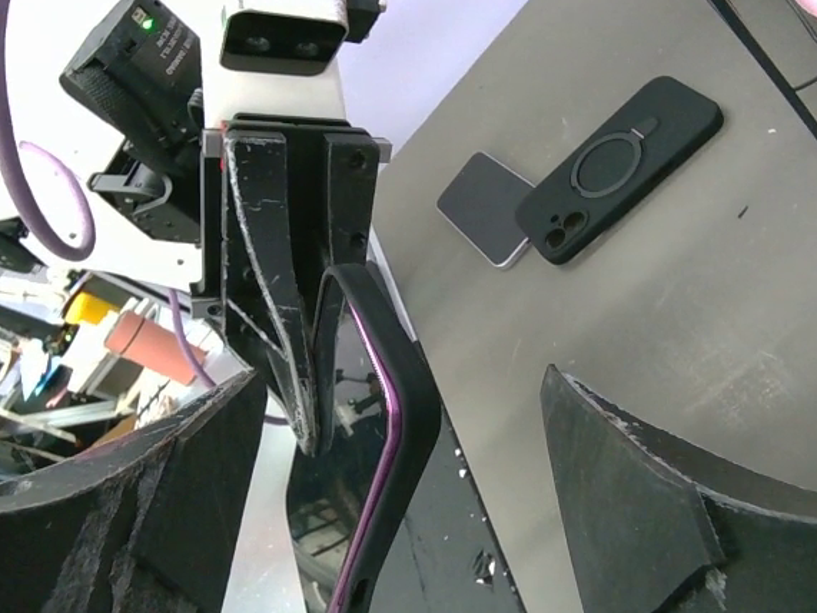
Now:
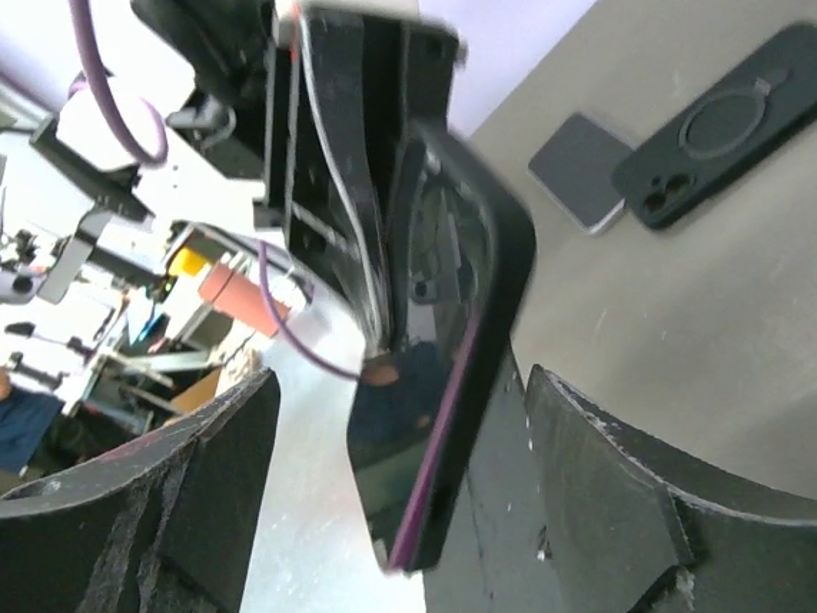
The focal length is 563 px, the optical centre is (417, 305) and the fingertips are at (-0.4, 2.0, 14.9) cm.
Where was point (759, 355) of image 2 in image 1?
[654, 374]
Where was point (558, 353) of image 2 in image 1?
[480, 382]
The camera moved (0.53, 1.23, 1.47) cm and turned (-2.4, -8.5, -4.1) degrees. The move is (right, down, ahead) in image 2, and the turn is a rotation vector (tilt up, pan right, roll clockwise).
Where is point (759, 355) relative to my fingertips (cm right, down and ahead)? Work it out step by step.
Same point in image 1: (654, 374)
Lens distortion: small
Without the rotation = (654, 374) rotated by (2.4, 8.5, 4.1) degrees = (753, 376)
Shift in y = 376 - 355 = 21 px
Pixels from centre = 376 - 305 = 71 px
Depth = (focal length * move down - pixels from centre * move ahead) / shift = (563 * 1.23 - 71 * 1.47) / 21 = (692.49 - 104.37) / 21 = 588.12 / 21 = 28.0 cm
Right of the camera ≈ 17.2 cm
Down from the camera ≈ 2.5 cm
Offset = (right, down, depth) - fingertips = (17.2, 2.5, 28.0) - (-0.4, 2.0, 14.9) = (17.6, 0.5, 13.1) cm
Would the fingertips close on that exact spot? no
